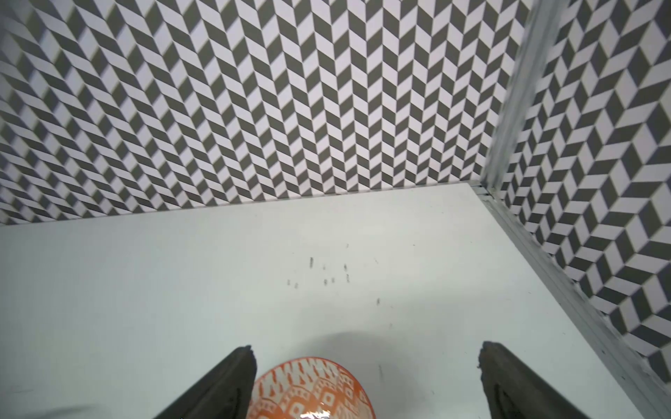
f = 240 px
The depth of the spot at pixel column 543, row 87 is 36 centimetres.
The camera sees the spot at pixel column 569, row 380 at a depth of 22 centimetres.
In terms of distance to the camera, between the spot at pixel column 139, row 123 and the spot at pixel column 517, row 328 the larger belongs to the spot at pixel column 139, row 123.
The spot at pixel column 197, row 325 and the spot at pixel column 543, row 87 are 58 centimetres apart.
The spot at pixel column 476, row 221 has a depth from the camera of 39 centimetres.
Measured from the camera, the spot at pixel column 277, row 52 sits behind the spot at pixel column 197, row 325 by 8 centimetres.
